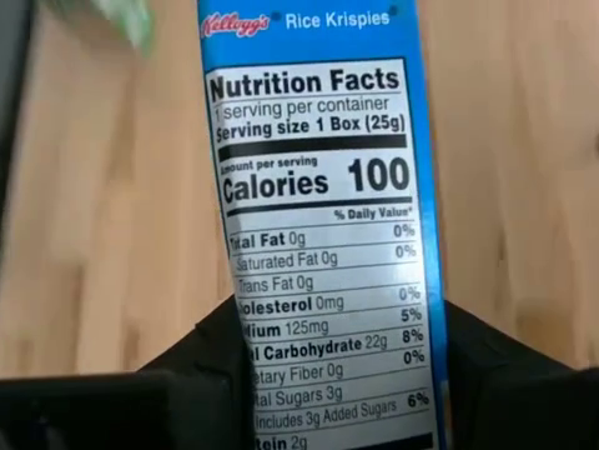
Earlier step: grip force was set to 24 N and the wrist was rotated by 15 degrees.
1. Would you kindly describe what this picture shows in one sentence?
A blue Kellogg's Rice Krispies box with its Nutrition Facts panel facing the camera is between two black gripper fingers, above a light wooden surface.
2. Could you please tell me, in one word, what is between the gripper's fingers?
Box
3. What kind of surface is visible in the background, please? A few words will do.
A light wooden surface
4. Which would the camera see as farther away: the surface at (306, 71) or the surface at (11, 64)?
the surface at (11, 64)
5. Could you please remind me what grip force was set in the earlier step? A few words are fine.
24 N
